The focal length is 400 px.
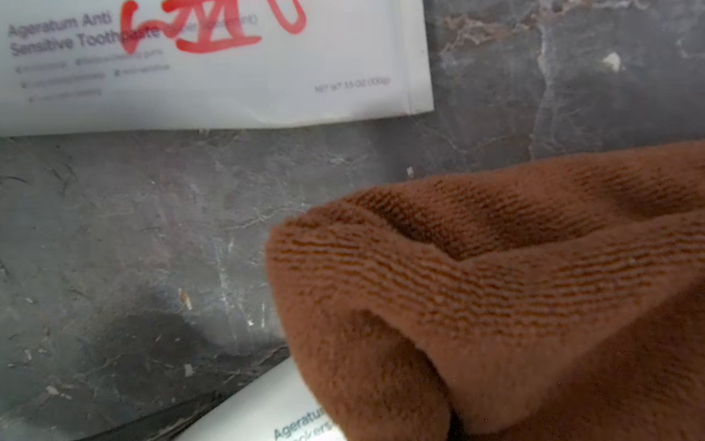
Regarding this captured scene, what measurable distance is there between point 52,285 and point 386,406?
14.4cm

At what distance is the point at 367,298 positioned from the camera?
76 millimetres

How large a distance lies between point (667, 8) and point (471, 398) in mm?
94

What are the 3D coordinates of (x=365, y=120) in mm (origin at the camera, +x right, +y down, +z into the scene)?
(5, -26, 113)

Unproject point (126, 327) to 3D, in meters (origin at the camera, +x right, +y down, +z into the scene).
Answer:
(-0.079, 0.036, 0.155)

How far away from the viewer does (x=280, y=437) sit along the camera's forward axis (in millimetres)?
116

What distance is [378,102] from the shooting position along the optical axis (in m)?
0.104

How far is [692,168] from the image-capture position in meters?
0.081

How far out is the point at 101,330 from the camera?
0.522 ft

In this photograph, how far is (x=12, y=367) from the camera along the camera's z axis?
17.8 cm

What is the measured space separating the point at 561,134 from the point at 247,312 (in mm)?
108

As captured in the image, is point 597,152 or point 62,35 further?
point 62,35

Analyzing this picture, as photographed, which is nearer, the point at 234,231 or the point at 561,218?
the point at 561,218

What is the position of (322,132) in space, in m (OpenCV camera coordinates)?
(-0.008, -0.024, 0.118)

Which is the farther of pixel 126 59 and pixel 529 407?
pixel 126 59

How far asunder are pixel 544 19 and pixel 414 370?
8.3 centimetres

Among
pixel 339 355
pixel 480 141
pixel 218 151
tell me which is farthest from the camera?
pixel 218 151

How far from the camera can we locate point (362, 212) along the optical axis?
0.273ft

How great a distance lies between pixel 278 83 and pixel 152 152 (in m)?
0.054

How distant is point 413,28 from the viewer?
99 mm

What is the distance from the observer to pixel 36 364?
173 millimetres

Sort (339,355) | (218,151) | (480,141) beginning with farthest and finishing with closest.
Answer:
(218,151) > (480,141) > (339,355)

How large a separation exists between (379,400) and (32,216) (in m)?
0.147
